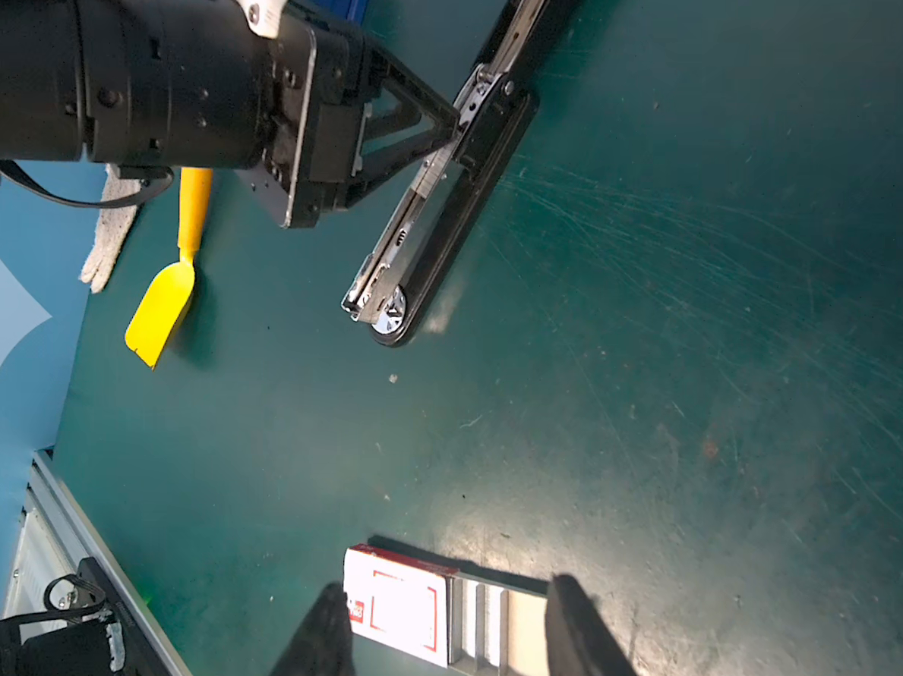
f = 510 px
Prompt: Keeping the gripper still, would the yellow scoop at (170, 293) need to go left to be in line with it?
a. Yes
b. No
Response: b

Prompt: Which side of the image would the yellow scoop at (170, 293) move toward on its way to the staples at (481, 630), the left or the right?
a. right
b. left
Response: a

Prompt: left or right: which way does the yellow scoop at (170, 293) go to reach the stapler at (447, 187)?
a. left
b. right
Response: b

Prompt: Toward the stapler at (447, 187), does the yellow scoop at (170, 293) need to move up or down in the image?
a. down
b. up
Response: b

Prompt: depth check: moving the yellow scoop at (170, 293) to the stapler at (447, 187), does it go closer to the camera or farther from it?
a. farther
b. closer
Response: b

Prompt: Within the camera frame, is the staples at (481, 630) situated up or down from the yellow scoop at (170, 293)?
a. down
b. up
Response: a

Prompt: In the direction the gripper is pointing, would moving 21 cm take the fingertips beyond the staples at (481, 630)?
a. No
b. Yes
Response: b

